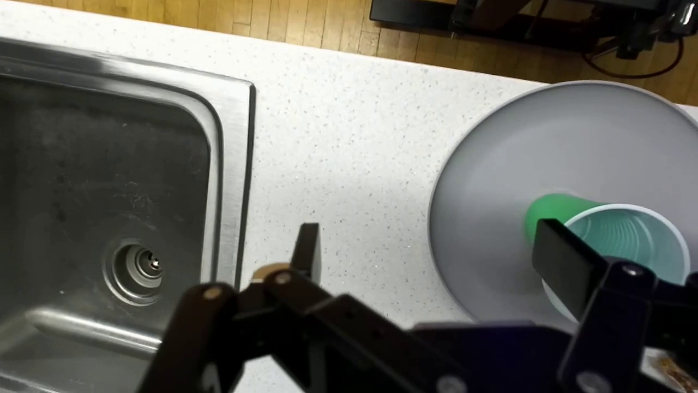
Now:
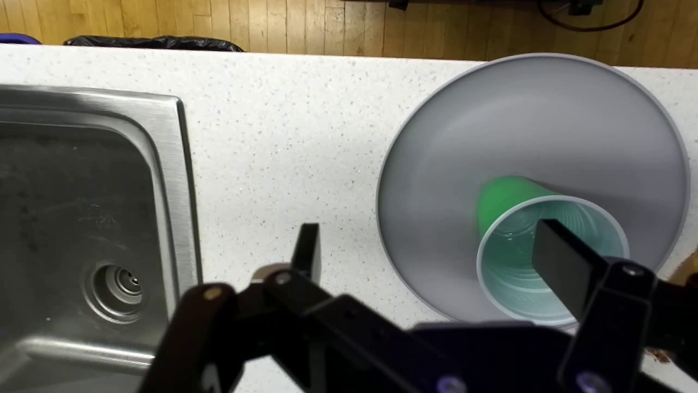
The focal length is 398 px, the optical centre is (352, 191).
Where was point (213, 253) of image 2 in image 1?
[257, 237]
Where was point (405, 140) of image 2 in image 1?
[466, 147]
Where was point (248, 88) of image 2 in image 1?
[321, 82]
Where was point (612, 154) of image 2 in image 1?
[659, 184]
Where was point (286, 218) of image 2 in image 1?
[336, 211]
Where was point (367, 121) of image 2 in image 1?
[430, 126]
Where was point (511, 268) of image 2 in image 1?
hidden
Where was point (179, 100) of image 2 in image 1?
[252, 86]
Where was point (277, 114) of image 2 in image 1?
[345, 110]
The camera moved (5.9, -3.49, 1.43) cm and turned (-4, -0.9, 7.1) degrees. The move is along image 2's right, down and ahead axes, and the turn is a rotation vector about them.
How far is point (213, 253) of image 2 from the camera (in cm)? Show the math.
Match in image 1: (257, 237)
Lens distortion: small
Without the rotation = (257, 237) rotated by (4, 0.9, -7.1) degrees = (269, 220)
Disparity in x = 269 − 213 = 56 px
Pixels from centre = 269 − 352 = -83 px
Depth = (focal length × move right − pixels from centre × move ahead) ÷ disparity = (398 × 5.9 − (-83) × 1.43) ÷ 56 = (2348.2 − (-118.69)) ÷ 56 = 2466.89 ÷ 56 = 44.1 cm
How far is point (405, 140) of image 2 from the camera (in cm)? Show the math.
Match in image 1: (466, 147)
Lens distortion: small
Without the rotation = (466, 147) rotated by (4, 0.9, -7.1) degrees = (466, 104)
Disparity in x = 466 − 405 = 61 px
Pixels from centre = 466 − 352 = 114 px
Depth = (focal length × move right − pixels from centre × move ahead) ÷ disparity = (398 × 5.9 − 114 × 1.43) ÷ 61 = (2348.2 − 163.02) ÷ 61 = 2185.18 ÷ 61 = 35.8 cm
